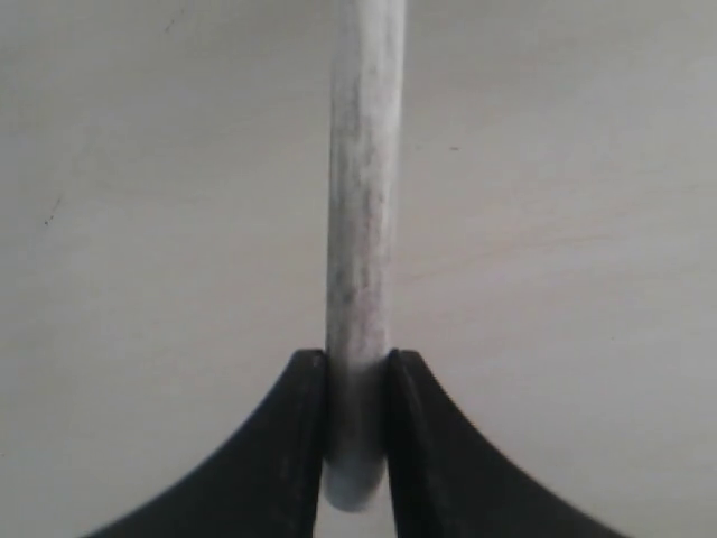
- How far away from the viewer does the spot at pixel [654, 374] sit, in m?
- approximately 0.271 m
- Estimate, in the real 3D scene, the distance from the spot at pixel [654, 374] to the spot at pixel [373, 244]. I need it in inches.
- approximately 9.0 in
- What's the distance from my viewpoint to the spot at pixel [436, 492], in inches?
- approximately 2.7 in
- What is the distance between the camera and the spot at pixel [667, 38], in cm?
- approximately 24.7 cm
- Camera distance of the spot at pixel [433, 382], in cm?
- approximately 10.2 cm
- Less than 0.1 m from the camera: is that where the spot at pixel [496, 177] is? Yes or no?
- no
